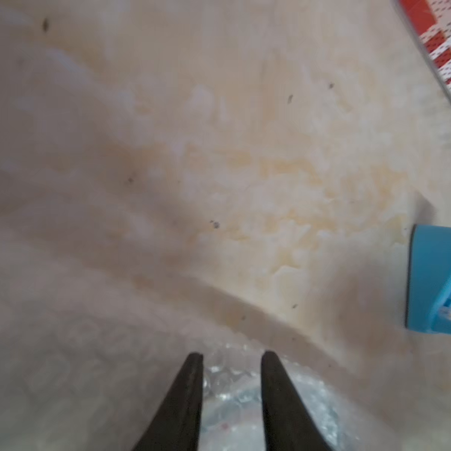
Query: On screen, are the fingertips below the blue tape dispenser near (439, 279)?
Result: Yes.
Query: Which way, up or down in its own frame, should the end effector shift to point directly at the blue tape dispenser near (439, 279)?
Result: It's down in the gripper's frame.
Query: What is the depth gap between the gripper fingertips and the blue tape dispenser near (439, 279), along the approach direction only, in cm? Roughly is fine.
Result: Around 12 centimetres to go.
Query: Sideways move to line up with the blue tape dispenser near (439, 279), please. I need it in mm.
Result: 194 millimetres to the right, more or less.
